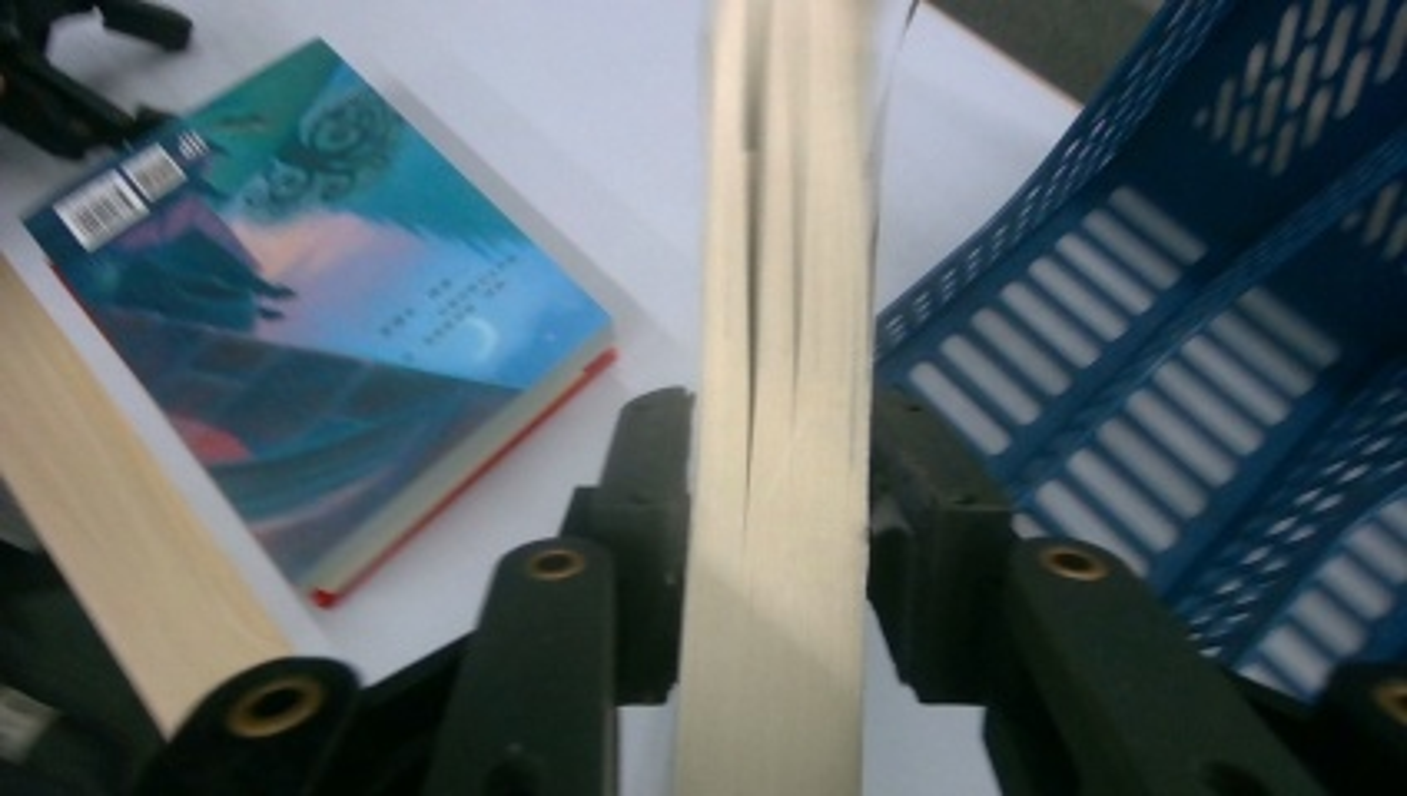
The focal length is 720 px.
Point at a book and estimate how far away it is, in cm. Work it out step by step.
Location: (350, 326)
Opposite edges: (171, 417), (462, 175)
Size in the image = sqrt((462 - 171)**2 + (417 - 175)**2) = 378 px
True size ~ 16.6 cm
Depth = focal length * true size / size in the image = 720 * 16.6 / 378 = 31.6 cm
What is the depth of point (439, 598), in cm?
32.0
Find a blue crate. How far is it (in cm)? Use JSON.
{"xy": [1252, 449], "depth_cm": 34.9}
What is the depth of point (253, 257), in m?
0.33
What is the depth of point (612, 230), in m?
0.39
